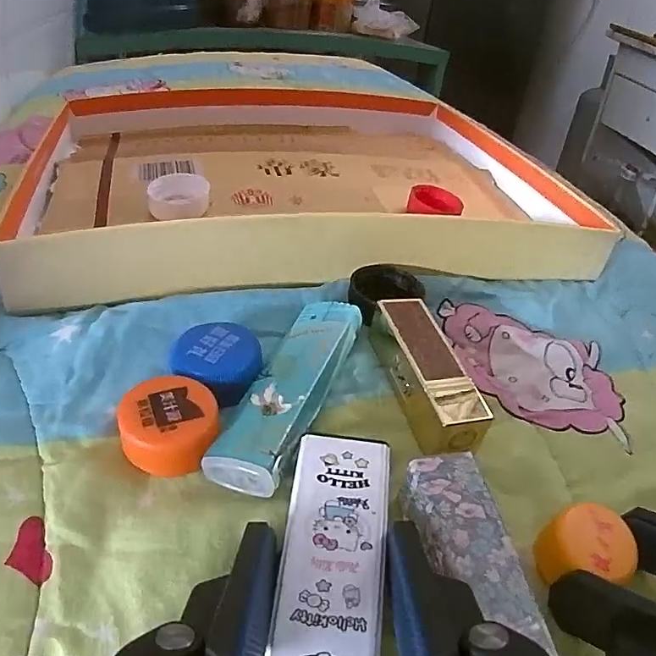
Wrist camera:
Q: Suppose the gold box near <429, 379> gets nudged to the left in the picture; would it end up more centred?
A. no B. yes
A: B
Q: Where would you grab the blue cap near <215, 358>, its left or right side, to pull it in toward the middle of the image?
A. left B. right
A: B
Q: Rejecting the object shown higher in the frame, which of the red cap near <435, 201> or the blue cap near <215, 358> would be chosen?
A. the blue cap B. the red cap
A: A
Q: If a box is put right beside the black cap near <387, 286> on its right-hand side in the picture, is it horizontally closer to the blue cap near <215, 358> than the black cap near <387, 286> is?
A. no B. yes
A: A
